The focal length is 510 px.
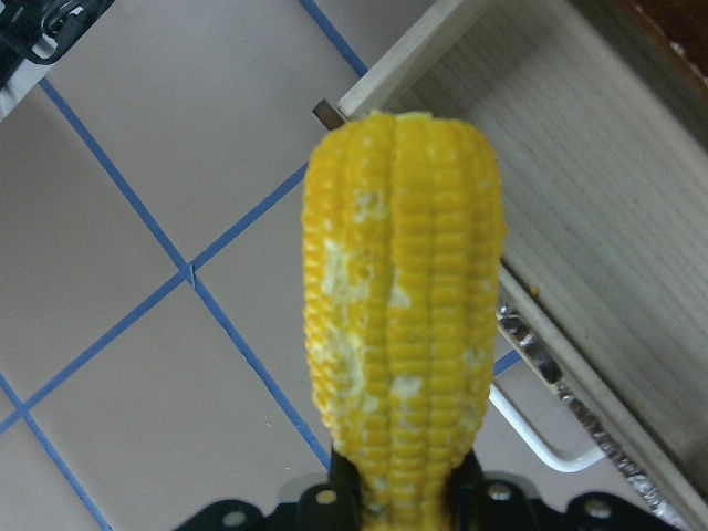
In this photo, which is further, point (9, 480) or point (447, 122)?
point (9, 480)

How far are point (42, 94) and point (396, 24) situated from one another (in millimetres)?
345

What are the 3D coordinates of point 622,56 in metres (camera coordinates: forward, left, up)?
(0.328, -0.169, 0.134)

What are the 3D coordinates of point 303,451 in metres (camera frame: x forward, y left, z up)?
(0.475, 0.051, -0.174)

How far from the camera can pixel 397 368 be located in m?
0.11

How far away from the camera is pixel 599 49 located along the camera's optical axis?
33.1cm

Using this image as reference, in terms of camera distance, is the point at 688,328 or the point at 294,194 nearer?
the point at 688,328

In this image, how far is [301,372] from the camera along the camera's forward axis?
470 millimetres

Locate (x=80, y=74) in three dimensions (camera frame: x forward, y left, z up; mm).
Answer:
(484, 264, 180)

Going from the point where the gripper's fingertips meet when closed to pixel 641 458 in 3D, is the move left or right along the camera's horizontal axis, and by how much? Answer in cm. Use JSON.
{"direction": "right", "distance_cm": 14.7}

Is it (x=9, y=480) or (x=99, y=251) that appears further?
(x=9, y=480)

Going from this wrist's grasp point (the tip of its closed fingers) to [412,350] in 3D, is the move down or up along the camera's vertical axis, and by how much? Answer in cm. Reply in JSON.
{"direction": "up", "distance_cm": 4.0}

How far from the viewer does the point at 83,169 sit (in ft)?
1.61

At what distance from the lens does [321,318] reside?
4.54 inches

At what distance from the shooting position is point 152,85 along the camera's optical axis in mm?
472

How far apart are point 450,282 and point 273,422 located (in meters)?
0.41

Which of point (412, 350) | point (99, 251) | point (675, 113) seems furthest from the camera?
point (99, 251)

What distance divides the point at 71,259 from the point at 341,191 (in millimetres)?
484

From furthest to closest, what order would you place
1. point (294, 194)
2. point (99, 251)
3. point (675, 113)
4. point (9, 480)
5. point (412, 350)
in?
1. point (9, 480)
2. point (99, 251)
3. point (294, 194)
4. point (675, 113)
5. point (412, 350)

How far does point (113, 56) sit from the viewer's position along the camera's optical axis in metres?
0.48

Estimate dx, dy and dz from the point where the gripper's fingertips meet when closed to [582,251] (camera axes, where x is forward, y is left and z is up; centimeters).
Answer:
(18.8, -14.0, 6.7)

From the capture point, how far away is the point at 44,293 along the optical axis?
20.12 inches

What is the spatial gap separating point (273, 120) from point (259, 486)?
341 mm

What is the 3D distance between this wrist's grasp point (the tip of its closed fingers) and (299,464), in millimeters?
348

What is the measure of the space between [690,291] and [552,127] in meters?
0.14

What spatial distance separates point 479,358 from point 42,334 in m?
0.53

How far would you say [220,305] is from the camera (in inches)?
18.85
